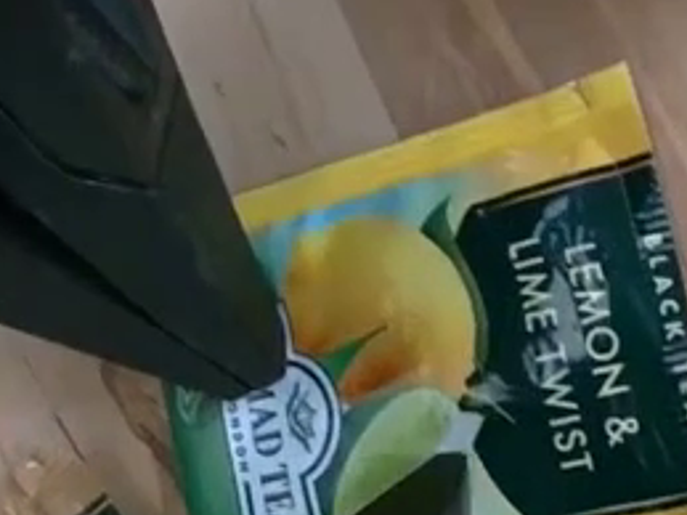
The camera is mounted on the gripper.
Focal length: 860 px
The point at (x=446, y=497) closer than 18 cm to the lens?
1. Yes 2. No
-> 1
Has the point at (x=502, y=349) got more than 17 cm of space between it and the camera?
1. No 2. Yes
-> 1
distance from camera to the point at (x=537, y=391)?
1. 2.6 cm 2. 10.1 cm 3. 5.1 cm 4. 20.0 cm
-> 2
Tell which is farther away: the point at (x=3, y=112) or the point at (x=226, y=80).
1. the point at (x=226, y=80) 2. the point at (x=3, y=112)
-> 1
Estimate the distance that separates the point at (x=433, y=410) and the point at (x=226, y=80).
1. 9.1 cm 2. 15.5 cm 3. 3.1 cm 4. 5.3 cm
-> 4
